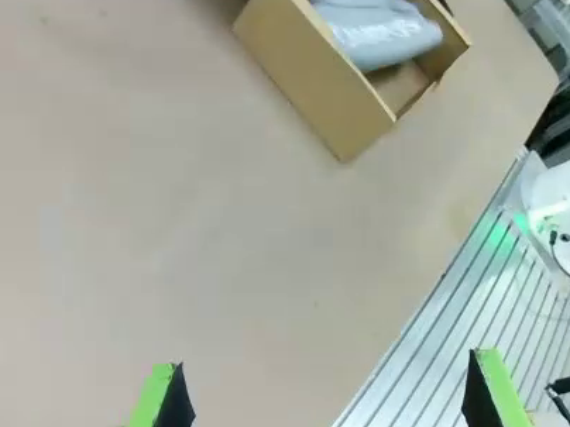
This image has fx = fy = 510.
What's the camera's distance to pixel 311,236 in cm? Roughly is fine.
about 47 centimetres

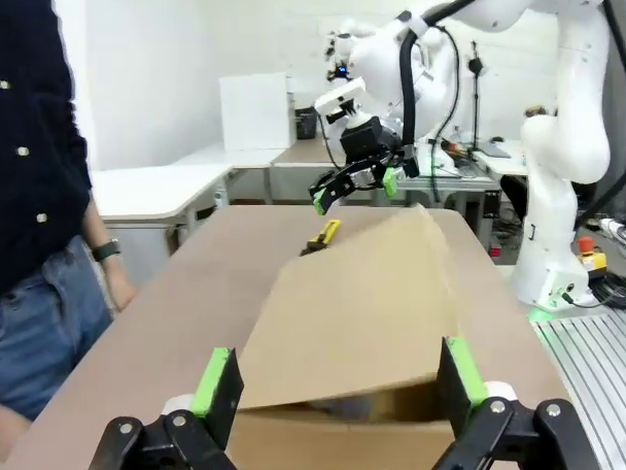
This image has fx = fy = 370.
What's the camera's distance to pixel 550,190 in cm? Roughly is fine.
about 63 centimetres

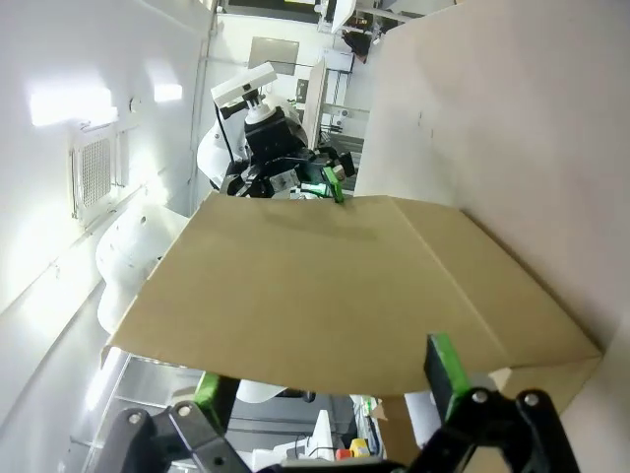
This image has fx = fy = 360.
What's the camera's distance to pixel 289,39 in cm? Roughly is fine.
about 496 centimetres

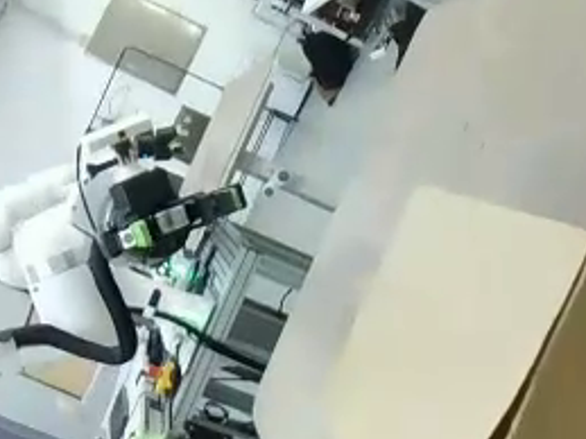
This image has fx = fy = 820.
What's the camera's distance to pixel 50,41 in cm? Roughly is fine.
about 579 centimetres

